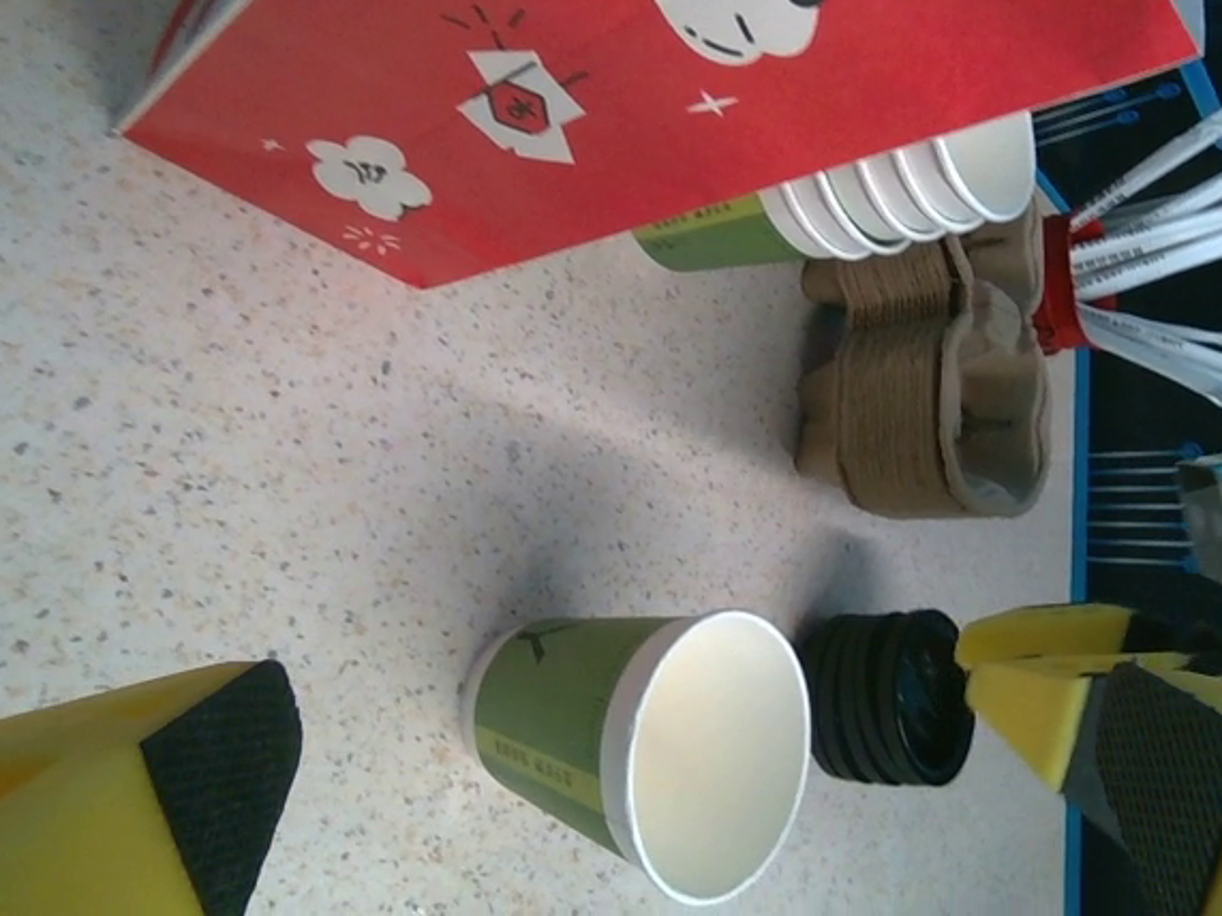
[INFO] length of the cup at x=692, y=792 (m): 0.12
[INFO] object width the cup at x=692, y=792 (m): 0.08
